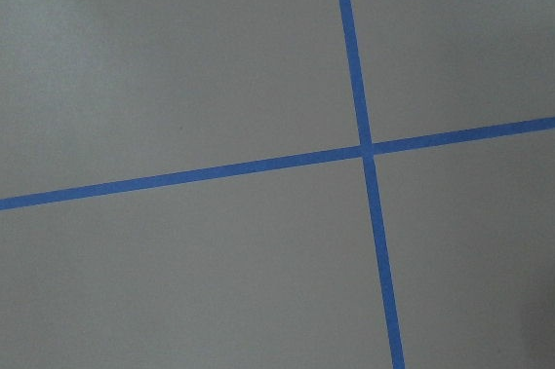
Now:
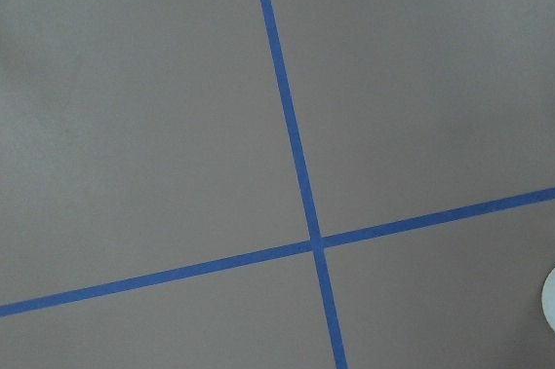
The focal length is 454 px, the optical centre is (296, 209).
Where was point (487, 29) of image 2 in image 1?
out of view
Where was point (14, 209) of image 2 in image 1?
[25, 122]
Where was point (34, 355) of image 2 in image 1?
[43, 273]
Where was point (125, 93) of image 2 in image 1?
[148, 6]
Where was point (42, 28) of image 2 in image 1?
out of view
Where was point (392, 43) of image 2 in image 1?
out of view
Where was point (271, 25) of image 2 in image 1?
out of view
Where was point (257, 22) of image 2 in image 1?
out of view
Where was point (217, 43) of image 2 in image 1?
out of view
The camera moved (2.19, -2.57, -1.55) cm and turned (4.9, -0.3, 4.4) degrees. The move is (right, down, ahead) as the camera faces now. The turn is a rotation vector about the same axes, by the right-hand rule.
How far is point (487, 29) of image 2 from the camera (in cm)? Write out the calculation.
In image 1: out of view, so can't triangulate
Depth: about 41.8 cm
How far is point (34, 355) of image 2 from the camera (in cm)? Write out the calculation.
In image 1: (43, 273)
Lens distortion: small
Corrected for the turn = (43, 273) rotated by (-4.9, 0.3, -4.4) degrees = (49, 332)
Parallax in y = 332 - 355 = -23 px
Pixels from centre = 332 - 209 = 123 px
Depth = (focal length * move down - pixels from centre * move ahead) / parallax = (454 * (-2.57) - 123 * (-1.55)) / (-23) = (-1166.78 - (-190.65)) / (-23) = -976.13 / (-23) = 42.4 cm
